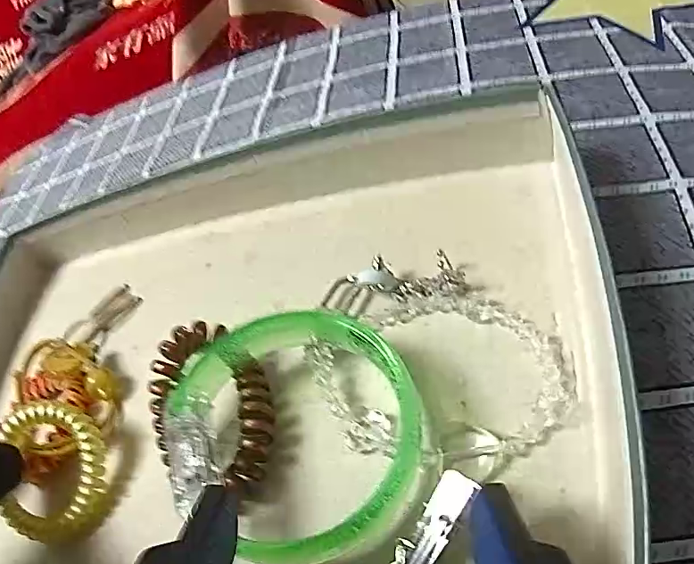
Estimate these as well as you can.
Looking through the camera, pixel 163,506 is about 165 mm away.
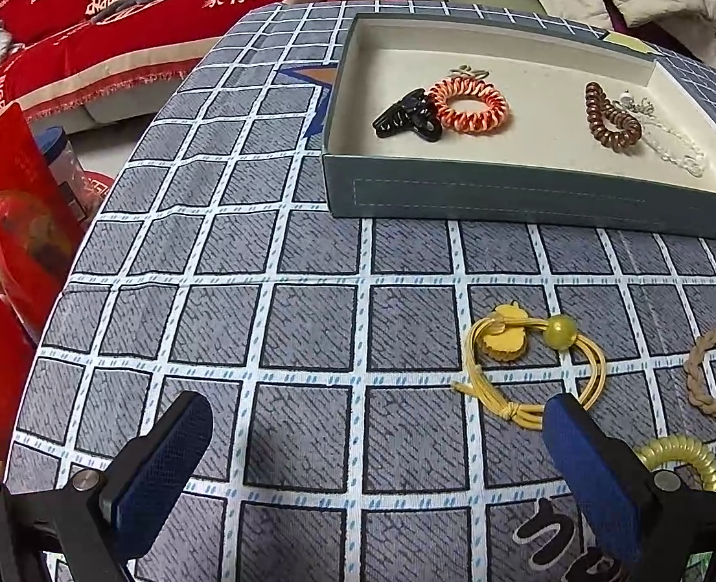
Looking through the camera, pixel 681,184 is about 193 mm away.
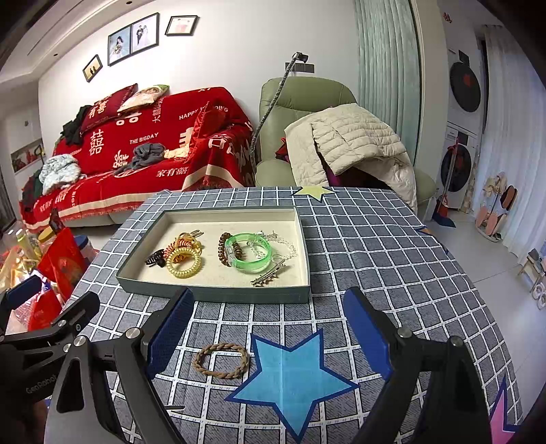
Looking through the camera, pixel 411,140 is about 1028 mm away.
